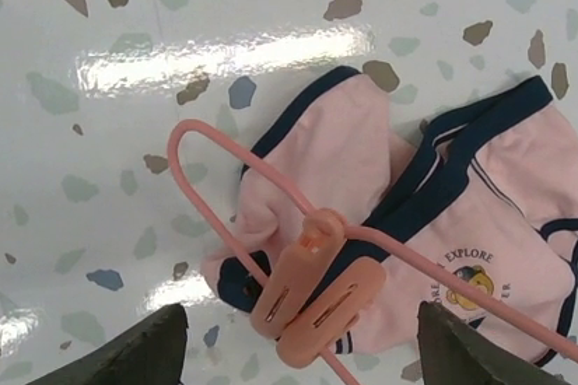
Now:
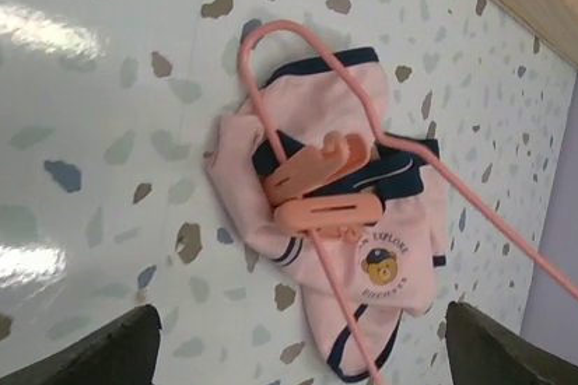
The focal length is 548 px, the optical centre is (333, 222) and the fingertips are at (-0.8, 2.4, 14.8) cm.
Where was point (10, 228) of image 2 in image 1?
[81, 329]
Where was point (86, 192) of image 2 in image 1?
[128, 286]
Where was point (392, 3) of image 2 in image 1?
out of view
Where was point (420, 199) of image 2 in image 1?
[504, 177]
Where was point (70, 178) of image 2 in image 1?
[112, 280]
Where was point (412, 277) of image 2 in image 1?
[516, 281]
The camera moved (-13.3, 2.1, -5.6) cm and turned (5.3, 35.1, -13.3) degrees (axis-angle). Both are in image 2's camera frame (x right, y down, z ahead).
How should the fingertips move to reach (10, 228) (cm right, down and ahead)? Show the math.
Same point in image 1: (81, 329)
Lens distortion: small
With the camera's turn undone = (81, 329) rotated by (-5.3, -35.1, 13.3) degrees = (-685, 321)
Disparity in x = -685 − 10 = -695 px
Pixels from centre = -685 − 333 = -1018 px
Depth = (focal length × move right − pixels from centre × move ahead) ÷ disparity = (548 × (-13.3) − (-1018) × (-5.6)) ÷ (-695) = (-7288.4 − 5700.8) ÷ (-695) = -12989.2 ÷ (-695) = 18.7 cm
Right of the camera ≈ -11.2 cm
Down from the camera ≈ 0.2 cm
From the fingertips = (right, down, depth) − fingertips = (-11.2, 0.2, 18.7) − (-0.8, 2.4, 14.8) = (-10.4, -2.2, 3.9) cm
Between the fingers? no
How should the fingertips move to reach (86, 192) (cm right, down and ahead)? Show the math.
Same point in image 1: (128, 286)
Lens distortion: small
With the camera's turn undone = (128, 286) rotated by (-5.3, -35.1, 13.3) degrees = (-504, 259)
Disparity in x = -504 − 86 = -590 px
Pixels from centre = -504 − 333 = -837 px
Depth = (focal length × move right − pixels from centre × move ahead) ÷ disparity = (548 × (-13.3) − (-837) × (-5.6)) ÷ (-590) = (-7288.4 − 4687.2) ÷ (-590) = -11975.6 ÷ (-590) = 20.3 cm
Right of the camera ≈ -9.3 cm
Down from the camera ≈ -1.1 cm
From the fingertips = (right, down, depth) − fingertips = (-9.3, -1.1, 20.3) − (-0.8, 2.4, 14.8) = (-8.5, -3.5, 5.5) cm
Between the fingers? no
